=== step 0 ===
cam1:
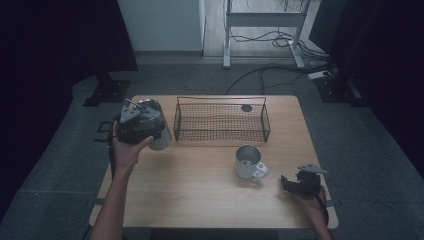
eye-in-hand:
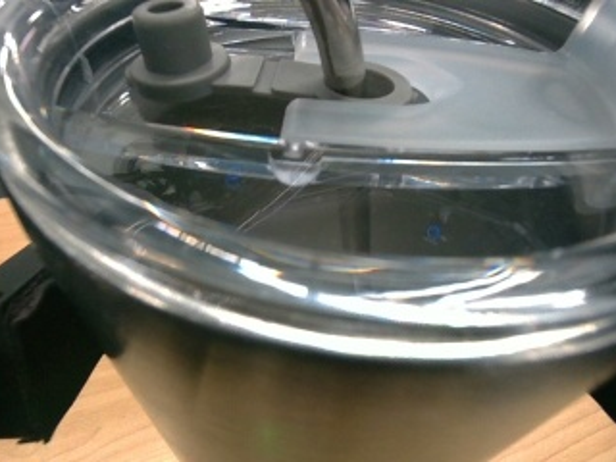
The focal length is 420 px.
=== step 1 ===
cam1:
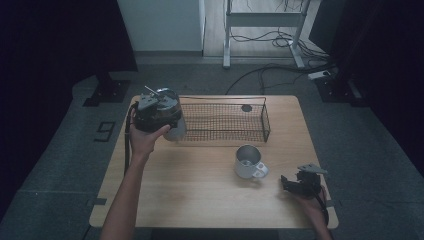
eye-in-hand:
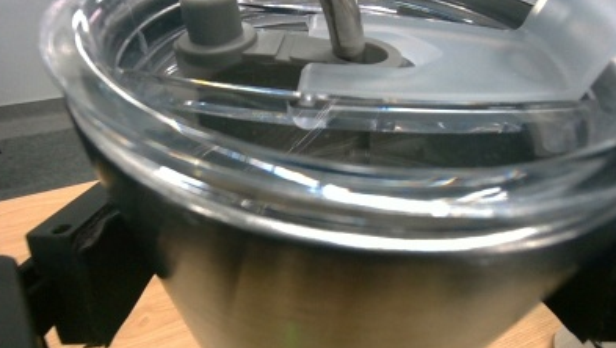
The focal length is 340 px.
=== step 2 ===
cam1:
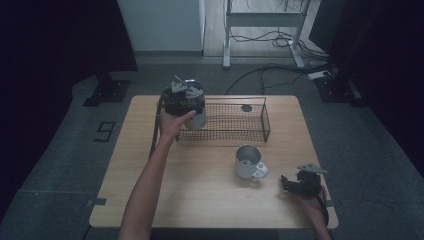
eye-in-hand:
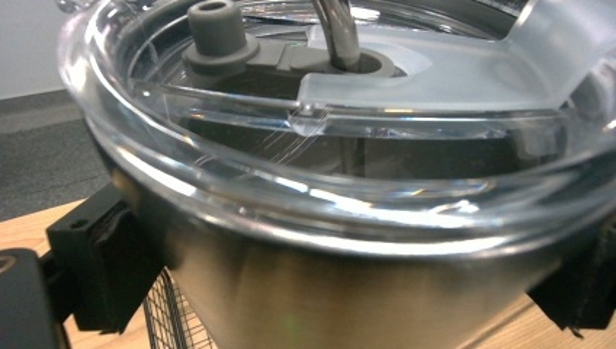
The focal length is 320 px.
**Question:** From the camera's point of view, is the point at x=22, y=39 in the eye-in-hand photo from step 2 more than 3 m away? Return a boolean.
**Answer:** false

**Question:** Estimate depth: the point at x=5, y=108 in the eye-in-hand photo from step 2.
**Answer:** approx. 1.357 m

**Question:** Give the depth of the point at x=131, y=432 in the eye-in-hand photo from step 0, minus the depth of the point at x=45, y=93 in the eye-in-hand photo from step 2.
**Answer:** -1.124 m

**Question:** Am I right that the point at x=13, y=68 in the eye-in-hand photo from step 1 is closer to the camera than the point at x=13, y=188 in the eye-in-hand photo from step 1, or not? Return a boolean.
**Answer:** false

